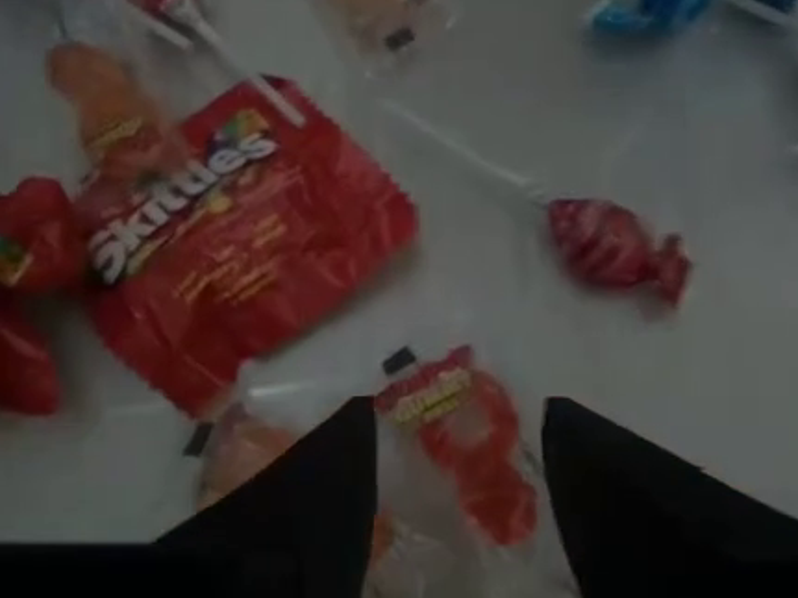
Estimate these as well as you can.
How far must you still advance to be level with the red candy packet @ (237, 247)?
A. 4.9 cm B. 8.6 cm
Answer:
A.
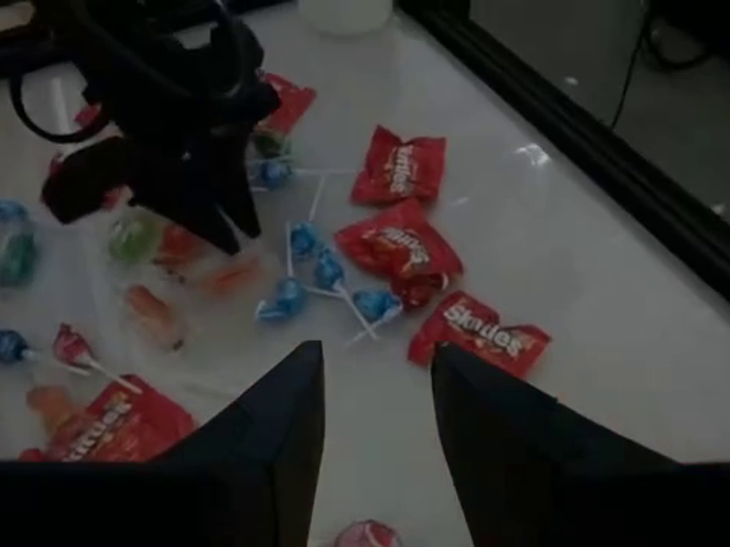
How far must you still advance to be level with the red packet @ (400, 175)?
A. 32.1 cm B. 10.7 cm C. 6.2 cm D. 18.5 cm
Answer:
A.
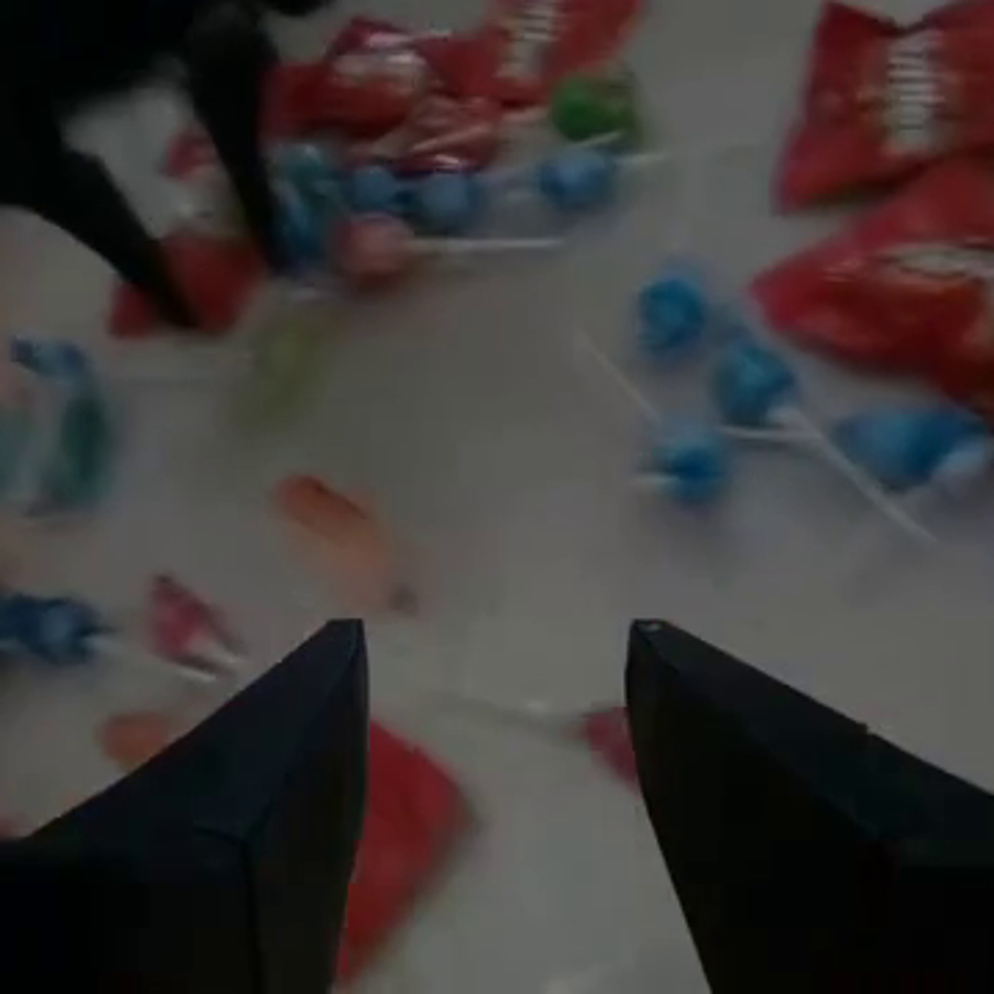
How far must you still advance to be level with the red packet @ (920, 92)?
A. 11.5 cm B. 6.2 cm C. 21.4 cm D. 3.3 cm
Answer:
C.
